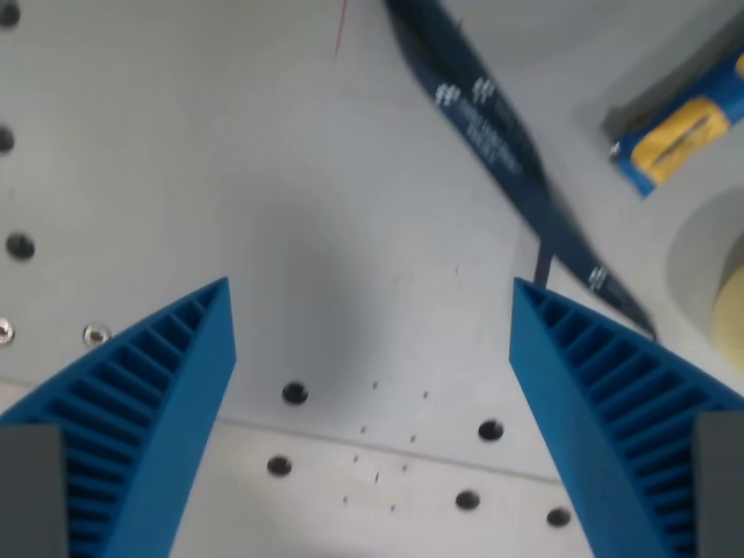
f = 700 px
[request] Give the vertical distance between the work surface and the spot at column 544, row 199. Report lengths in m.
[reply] about 0.017 m
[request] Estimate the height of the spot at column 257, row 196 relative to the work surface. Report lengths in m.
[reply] about 0.000 m
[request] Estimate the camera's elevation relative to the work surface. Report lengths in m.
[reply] about 0.421 m
